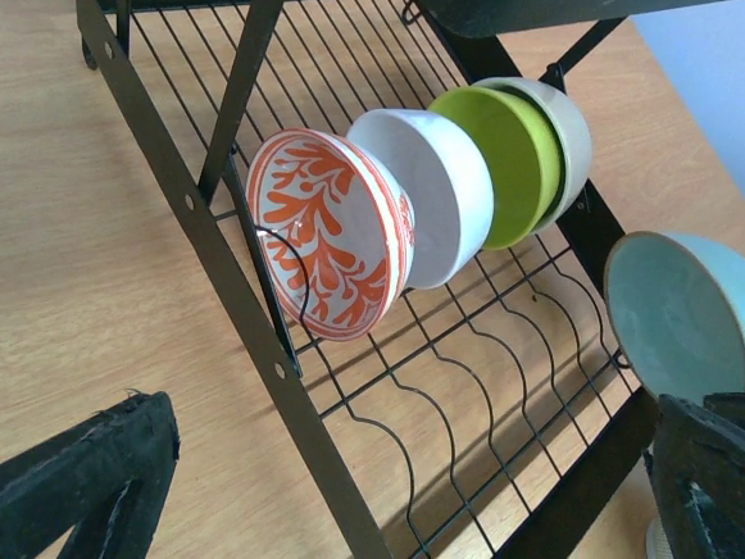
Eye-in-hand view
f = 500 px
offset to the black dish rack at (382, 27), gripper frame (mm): left by 29, up by 53, forward by 426
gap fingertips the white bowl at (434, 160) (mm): 188
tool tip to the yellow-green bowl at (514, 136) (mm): 250
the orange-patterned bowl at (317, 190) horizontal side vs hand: left
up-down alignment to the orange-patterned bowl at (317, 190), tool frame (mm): down by 30
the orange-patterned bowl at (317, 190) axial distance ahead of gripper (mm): 218
